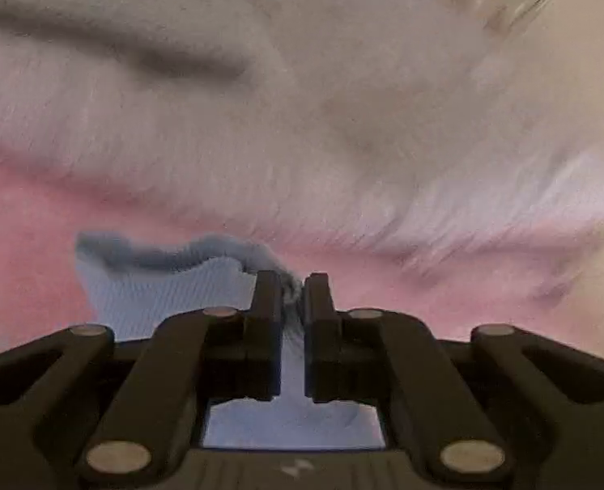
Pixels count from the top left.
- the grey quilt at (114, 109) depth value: 55 centimetres
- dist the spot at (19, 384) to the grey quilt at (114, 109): 51 centimetres
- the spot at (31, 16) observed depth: 51 centimetres
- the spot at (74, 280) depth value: 49 centimetres
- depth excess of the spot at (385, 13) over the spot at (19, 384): 100 centimetres
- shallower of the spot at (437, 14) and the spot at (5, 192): the spot at (5, 192)
